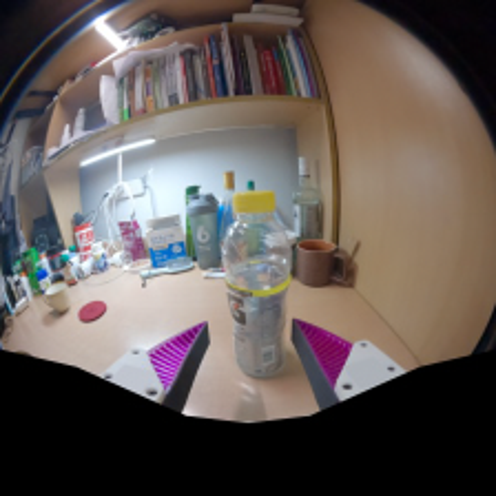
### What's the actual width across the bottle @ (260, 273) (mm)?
62 millimeters

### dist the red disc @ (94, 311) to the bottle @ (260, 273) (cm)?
45 centimeters

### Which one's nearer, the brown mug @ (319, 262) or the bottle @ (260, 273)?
the bottle

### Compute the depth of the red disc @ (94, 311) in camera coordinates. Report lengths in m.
0.34 meters

